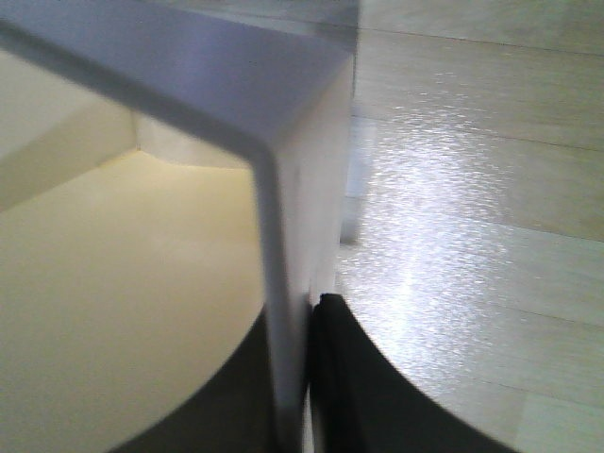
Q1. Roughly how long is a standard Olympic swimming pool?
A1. 50 metres

Q2. Assess if the spot near (289, 237) is at a larger distance from the camera than point (352, 230). Return a boolean.
A2. false

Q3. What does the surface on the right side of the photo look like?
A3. It looks like a shiny, greyish floor with wood-like planks.

Q4. Tell me the distance from the viewpoint to point (250, 365).
A4. 3.2 inches

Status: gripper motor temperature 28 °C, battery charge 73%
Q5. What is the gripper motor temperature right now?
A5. 28 °C

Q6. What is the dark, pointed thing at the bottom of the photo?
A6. It looks like the tip of the camera's own gripper, black and tapered.

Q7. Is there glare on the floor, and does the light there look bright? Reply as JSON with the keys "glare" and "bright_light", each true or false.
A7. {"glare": true, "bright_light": true}

